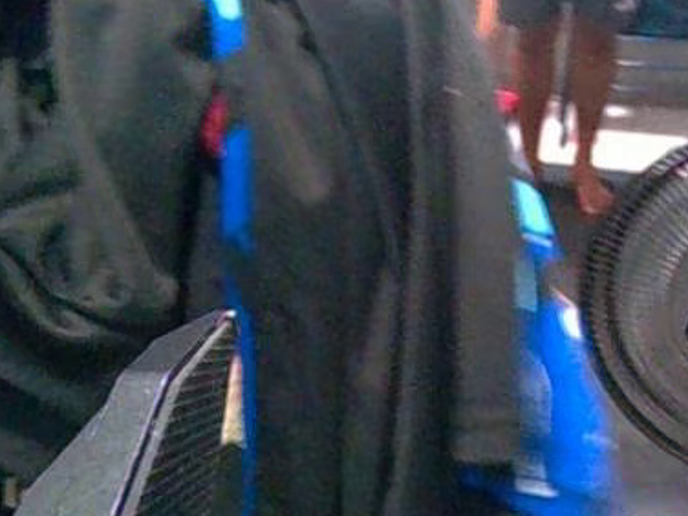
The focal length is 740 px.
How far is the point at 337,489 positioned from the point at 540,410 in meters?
0.086

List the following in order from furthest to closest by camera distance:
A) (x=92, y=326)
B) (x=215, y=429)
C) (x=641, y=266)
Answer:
(x=641, y=266) > (x=92, y=326) > (x=215, y=429)

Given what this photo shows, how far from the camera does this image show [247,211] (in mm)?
269

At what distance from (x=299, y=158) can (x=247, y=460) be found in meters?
0.117

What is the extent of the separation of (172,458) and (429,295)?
0.674 ft

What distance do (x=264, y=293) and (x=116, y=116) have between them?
0.082 metres

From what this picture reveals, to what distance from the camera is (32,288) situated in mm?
266

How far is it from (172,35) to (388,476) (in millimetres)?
185

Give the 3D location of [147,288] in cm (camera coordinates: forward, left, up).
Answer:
(26.3, 6.8, -1.0)

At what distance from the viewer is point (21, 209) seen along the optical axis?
0.874 ft

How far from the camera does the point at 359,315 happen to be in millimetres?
285

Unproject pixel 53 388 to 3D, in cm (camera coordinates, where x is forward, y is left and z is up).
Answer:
(27.1, 10.2, -4.6)

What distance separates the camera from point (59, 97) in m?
0.267

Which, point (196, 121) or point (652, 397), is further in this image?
point (652, 397)

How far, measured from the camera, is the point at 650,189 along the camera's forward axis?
705 mm

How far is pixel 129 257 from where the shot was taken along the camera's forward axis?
0.262 metres

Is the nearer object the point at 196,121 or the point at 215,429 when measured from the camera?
the point at 215,429

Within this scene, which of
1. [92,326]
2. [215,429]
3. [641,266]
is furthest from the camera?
[641,266]

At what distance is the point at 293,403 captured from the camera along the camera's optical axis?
0.285 meters

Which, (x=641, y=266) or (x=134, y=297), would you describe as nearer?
(x=134, y=297)

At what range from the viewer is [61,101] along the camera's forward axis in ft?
0.875

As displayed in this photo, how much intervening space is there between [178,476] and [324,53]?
8.40 inches

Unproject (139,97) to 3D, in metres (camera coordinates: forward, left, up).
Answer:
(0.267, 0.072, 0.057)
